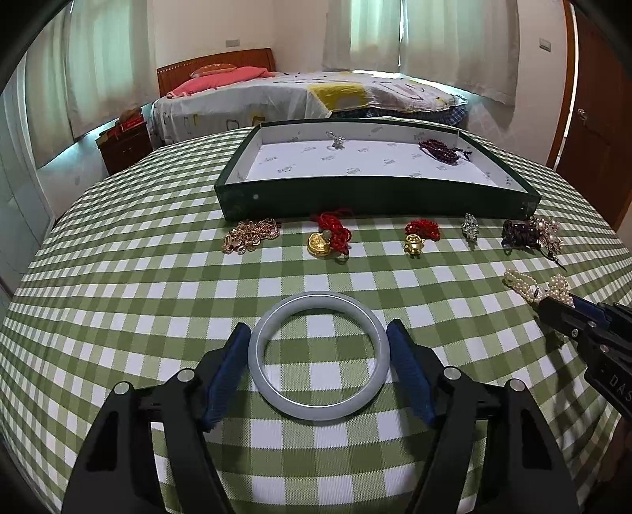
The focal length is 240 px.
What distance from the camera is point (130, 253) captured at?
0.576ft

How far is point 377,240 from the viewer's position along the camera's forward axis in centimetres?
17.6

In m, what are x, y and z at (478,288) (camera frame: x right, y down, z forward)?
(0.111, 0.017, 0.142)

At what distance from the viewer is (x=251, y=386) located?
105 mm

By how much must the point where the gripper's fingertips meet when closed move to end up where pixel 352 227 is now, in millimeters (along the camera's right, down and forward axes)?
(26, -63, 56)

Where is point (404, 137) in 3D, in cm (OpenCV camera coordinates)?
(13.6, -20.3, 33.2)

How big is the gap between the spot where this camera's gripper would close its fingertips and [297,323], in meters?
0.012

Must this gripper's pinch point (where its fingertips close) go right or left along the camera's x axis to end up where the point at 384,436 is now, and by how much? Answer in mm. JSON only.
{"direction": "right", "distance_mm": 30}

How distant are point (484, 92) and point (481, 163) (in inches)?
60.25

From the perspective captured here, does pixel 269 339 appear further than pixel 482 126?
No

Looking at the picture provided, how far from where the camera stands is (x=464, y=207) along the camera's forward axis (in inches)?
7.52

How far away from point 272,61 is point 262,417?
321.2cm

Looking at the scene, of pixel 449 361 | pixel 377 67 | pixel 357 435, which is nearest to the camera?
pixel 357 435

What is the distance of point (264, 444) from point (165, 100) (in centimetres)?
230.3

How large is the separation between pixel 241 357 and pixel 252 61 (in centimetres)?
303.2

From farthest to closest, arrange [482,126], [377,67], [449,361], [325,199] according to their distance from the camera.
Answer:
[377,67], [482,126], [325,199], [449,361]

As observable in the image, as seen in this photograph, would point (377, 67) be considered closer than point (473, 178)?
No

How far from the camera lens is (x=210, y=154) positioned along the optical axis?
13.17 inches

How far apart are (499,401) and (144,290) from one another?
8.49 inches

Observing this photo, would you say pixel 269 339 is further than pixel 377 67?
No

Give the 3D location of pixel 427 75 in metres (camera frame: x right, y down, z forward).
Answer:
(0.775, -1.355, 1.214)

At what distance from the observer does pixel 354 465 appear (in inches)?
3.07

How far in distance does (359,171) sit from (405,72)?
182.6cm

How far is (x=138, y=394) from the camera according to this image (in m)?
0.061

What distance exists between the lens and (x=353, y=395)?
98 millimetres

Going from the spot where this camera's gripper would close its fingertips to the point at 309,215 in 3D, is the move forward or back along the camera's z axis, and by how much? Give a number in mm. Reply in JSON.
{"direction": "forward", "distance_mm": 66}

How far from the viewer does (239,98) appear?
671 mm
